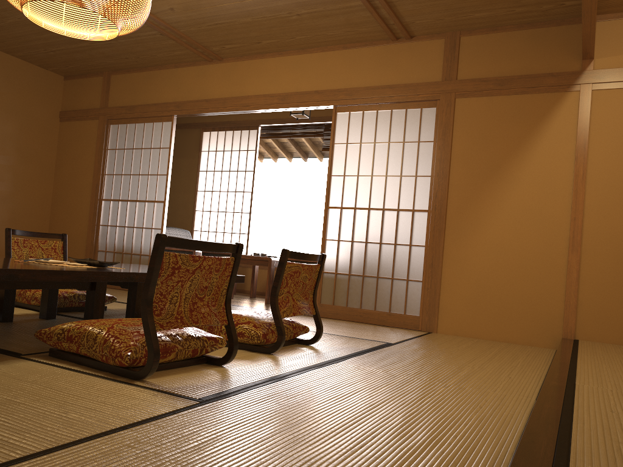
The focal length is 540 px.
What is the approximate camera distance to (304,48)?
5.12 metres

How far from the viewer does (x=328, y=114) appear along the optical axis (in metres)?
6.85

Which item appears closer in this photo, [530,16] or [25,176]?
[530,16]

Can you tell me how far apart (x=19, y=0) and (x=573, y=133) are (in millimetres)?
3790

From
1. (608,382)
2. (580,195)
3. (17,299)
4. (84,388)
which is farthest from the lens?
(580,195)

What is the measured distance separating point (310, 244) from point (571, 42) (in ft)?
32.6

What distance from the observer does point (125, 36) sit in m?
5.19

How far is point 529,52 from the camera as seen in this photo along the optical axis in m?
4.21

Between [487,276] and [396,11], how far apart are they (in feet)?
7.22

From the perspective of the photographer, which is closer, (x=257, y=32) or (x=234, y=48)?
(x=257, y=32)

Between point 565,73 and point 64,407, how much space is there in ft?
13.2

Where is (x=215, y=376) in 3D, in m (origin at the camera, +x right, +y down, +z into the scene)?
(-0.38, 0.53, 2.15)

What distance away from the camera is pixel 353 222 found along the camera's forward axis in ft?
15.8

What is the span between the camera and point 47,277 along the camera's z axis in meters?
2.35

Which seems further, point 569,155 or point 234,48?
point 234,48

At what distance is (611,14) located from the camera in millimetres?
3967

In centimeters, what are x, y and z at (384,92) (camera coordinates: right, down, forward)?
(64, -133, 472)

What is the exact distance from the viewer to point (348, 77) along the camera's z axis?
490 cm

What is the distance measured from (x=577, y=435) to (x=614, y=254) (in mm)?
2864

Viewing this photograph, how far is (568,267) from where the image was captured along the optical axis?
3.98 metres

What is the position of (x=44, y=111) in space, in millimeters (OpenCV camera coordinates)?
(-3190, -1584, 6435)

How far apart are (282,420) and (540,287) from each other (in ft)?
9.94

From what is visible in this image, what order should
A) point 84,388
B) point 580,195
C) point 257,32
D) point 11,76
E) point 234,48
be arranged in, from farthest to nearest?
point 11,76, point 234,48, point 257,32, point 580,195, point 84,388
